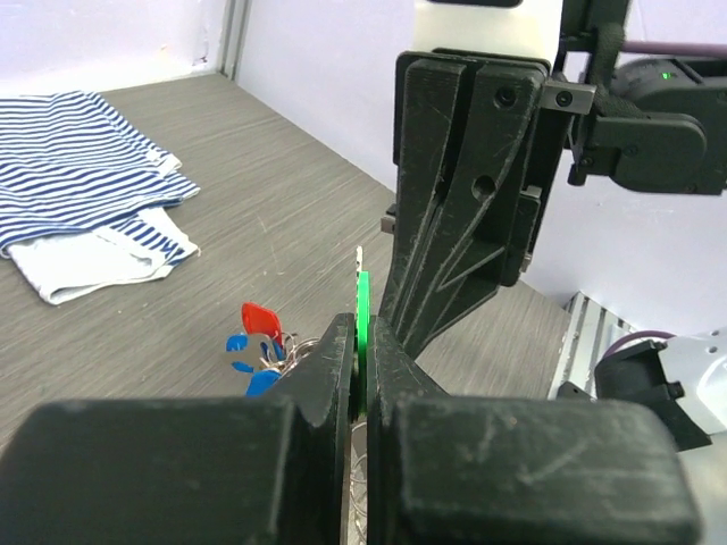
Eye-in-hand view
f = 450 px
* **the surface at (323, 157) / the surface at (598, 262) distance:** 44.7 centimeters.
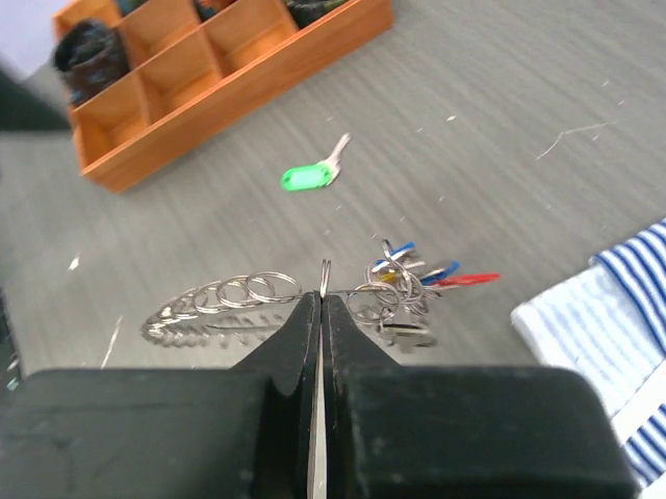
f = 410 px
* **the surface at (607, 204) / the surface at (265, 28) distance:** 37.3 centimeters.
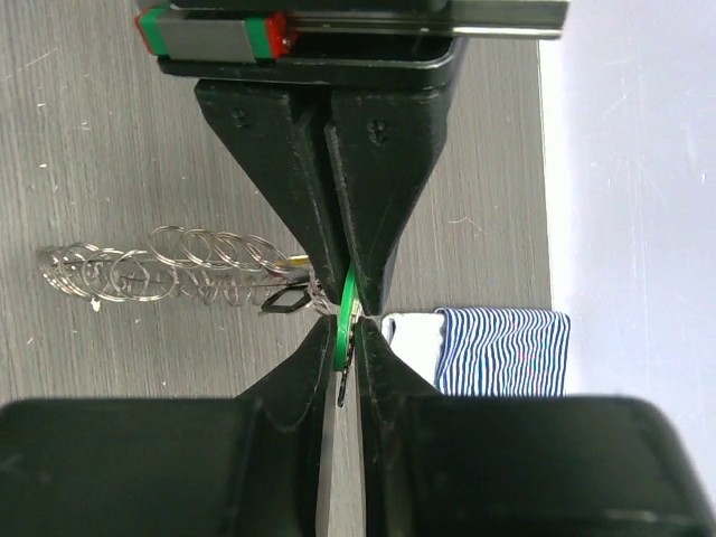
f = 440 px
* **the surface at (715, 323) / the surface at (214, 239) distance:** 50.8 centimeters.
